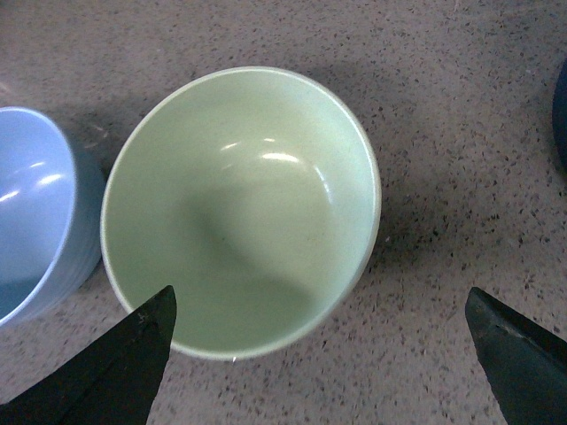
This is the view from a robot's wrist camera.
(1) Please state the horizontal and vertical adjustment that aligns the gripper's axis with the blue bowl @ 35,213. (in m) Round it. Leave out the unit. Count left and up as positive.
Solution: 0.19, -0.06
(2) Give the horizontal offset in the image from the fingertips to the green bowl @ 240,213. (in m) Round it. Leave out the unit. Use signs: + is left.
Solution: 0.03
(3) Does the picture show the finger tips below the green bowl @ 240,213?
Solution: yes
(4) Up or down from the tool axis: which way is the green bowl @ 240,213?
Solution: down
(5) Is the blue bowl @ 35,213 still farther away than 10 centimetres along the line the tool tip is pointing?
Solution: yes
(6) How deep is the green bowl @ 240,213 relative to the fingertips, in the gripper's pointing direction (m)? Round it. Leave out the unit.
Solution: 0.11
